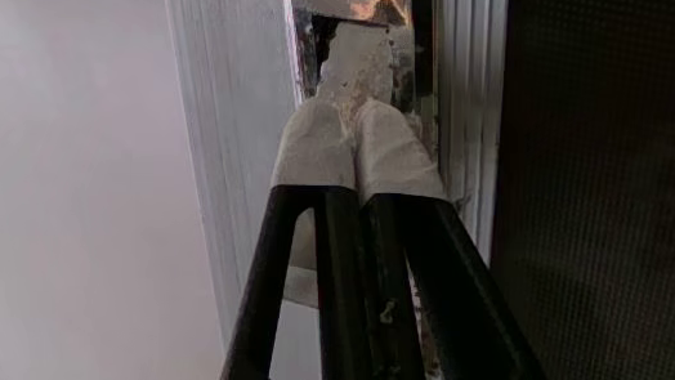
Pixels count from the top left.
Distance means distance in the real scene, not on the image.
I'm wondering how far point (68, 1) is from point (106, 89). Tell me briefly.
0.059 m
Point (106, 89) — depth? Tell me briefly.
0.526 m.
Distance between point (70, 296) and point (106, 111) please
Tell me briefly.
Close to 0.235 m.
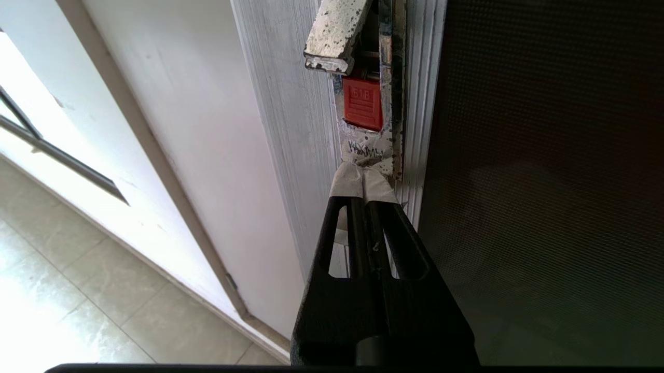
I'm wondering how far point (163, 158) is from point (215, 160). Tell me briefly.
0.237 m
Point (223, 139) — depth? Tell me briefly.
0.616 m.
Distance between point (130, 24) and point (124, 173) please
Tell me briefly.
Close to 0.586 m.
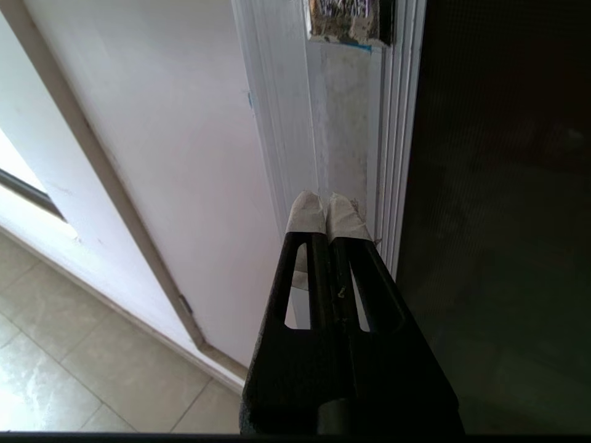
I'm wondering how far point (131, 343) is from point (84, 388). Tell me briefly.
0.228 m
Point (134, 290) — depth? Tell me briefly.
1.347 m.
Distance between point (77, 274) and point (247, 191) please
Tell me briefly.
Close to 1.505 m.
